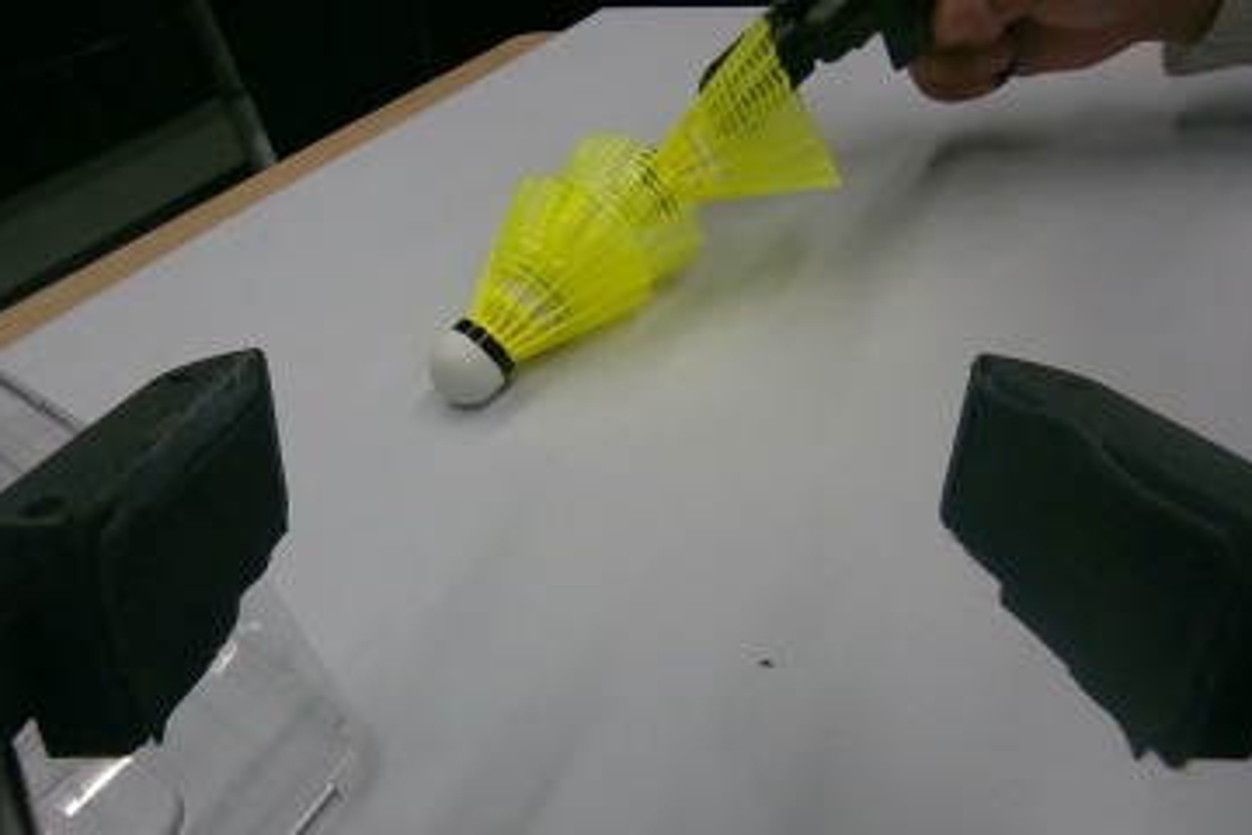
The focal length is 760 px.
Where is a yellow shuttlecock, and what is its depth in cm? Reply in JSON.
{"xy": [603, 234], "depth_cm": 26.4}
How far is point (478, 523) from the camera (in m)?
0.229
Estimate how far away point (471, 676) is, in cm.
18.9
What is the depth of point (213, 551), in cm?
7.8
